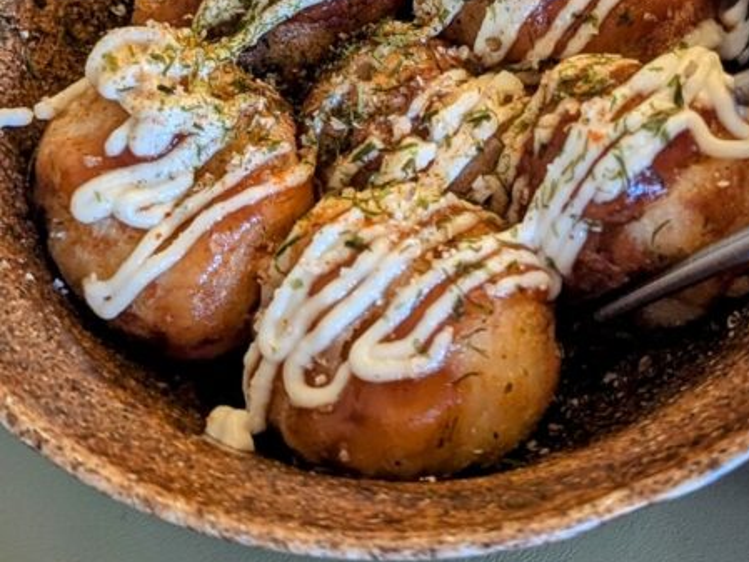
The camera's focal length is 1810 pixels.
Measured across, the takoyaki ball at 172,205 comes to 35 millimeters.
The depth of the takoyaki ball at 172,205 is 227 millimeters.
